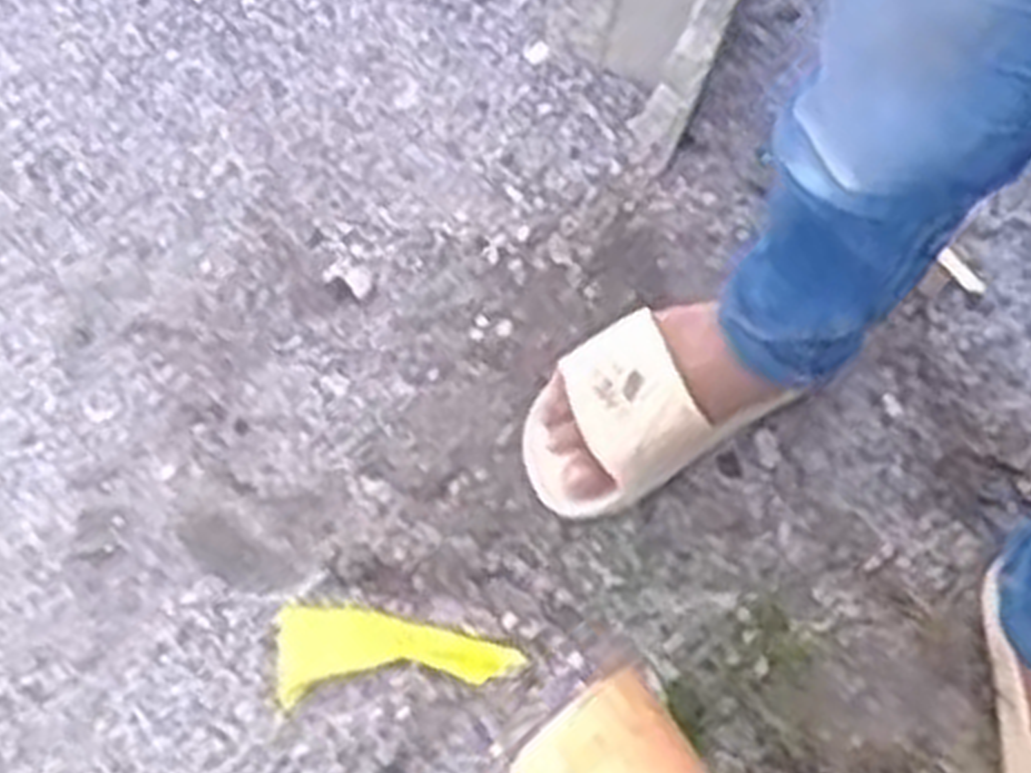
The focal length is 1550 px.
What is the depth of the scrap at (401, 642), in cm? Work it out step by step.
Endpoints: (274, 686), (524, 655)
Physical size ≈ 17.5 cm
Size in pixels = √((524 - 274)² + (686 - 655)²) = 252 px
Distance = focal length × physical size / size in pixels = 1550 × 17.5 / 252 = 107.6 cm
